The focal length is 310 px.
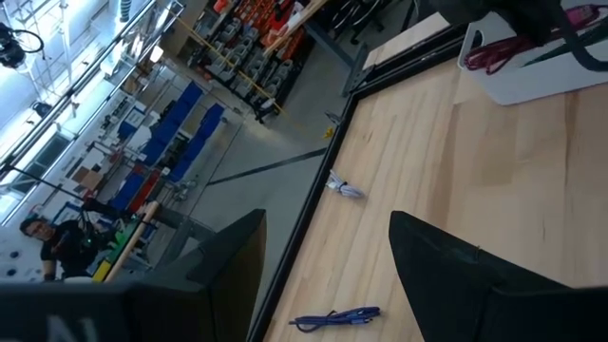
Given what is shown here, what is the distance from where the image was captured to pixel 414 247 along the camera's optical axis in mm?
88

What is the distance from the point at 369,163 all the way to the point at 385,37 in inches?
104.60

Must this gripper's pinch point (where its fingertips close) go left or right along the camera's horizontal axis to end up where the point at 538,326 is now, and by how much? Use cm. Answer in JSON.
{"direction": "right", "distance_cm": 2.7}

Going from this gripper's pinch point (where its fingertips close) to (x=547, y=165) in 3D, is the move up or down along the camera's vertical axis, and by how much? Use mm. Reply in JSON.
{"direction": "up", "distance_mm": 27}

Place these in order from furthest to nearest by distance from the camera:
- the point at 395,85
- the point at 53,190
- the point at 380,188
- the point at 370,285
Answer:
the point at 53,190 → the point at 395,85 → the point at 380,188 → the point at 370,285

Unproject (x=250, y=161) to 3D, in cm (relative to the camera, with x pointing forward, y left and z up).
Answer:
(398.8, 71.9, 16.7)

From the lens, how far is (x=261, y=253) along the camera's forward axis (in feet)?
0.31

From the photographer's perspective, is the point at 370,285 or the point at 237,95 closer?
the point at 370,285

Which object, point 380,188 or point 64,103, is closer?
point 380,188

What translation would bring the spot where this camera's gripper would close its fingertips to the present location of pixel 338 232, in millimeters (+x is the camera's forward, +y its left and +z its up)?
(398, -44, -77)

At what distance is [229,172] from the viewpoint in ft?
14.43

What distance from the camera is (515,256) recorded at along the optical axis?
0.946 feet

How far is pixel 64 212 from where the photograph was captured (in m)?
4.16

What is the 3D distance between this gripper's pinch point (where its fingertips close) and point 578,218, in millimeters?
279

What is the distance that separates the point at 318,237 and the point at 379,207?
0.13 metres

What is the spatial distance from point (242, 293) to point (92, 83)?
5598mm

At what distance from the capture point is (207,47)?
13.083 ft

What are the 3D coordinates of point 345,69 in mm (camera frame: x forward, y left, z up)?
(3269, -420, 1108)

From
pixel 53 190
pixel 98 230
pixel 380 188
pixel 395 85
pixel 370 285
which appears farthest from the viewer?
pixel 53 190

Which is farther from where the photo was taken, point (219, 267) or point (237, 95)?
point (237, 95)

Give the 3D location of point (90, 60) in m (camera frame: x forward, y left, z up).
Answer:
(4.450, 3.148, 1.662)

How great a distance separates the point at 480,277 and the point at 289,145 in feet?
10.74

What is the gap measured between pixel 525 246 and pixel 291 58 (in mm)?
4595

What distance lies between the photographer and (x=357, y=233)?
0.47 m

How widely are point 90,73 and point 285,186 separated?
147.70 inches

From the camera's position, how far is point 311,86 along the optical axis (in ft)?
12.52

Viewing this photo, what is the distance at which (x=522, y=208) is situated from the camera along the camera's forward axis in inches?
12.08
